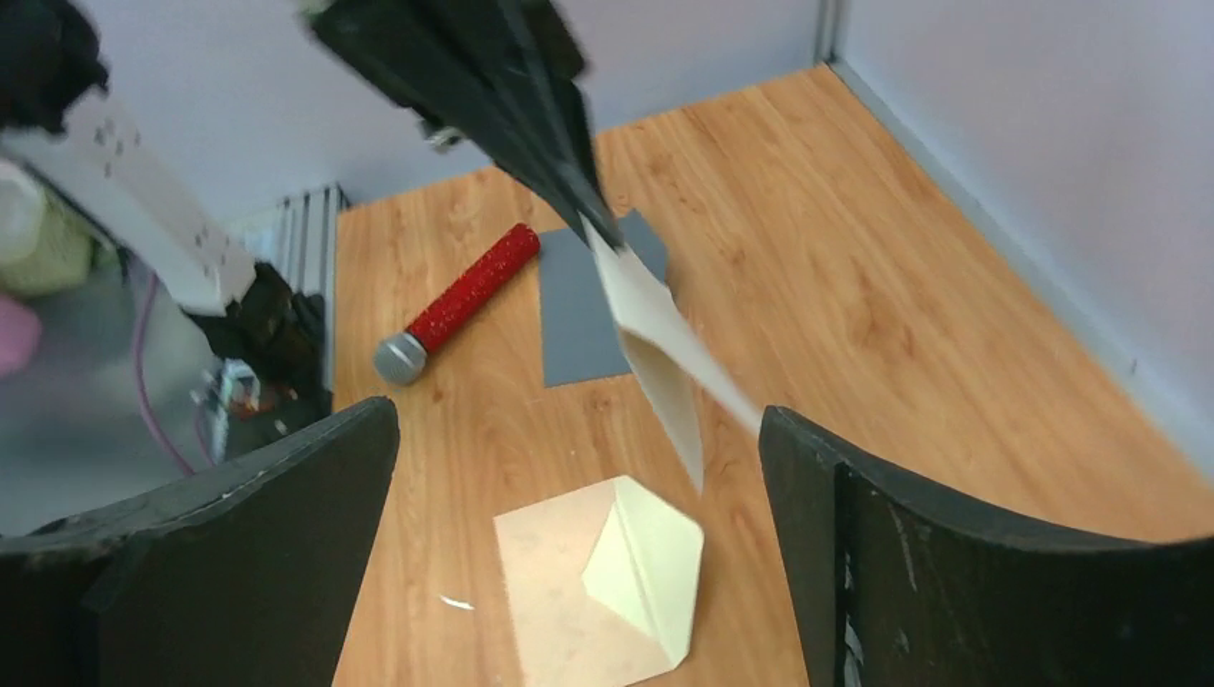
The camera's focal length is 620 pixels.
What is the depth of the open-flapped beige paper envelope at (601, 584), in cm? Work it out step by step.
True size ≈ 15.8 cm
Edge pixels: (508, 601), (698, 568)
Size in the image = √((698 − 508)² + (601 − 568)²) = 193 px
Distance = focal length × true size / size in the image = 620 × 15.8 / 193 = 50.8 cm
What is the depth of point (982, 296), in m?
0.594
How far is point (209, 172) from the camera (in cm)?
81.6
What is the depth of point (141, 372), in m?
0.695
